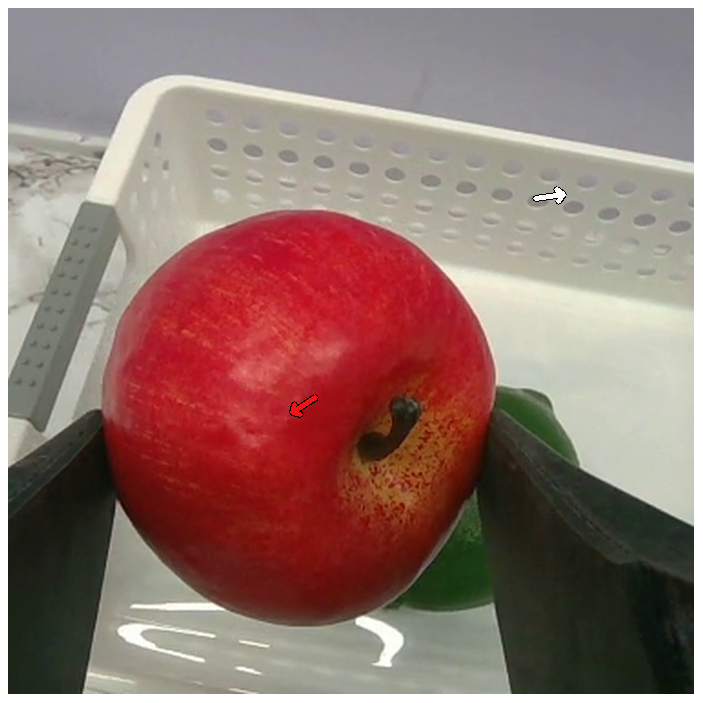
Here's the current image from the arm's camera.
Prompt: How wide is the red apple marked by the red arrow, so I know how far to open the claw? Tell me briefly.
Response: roughly 6.8 centimeters

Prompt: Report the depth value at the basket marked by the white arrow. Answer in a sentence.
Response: It's 28.8 centimeters away.

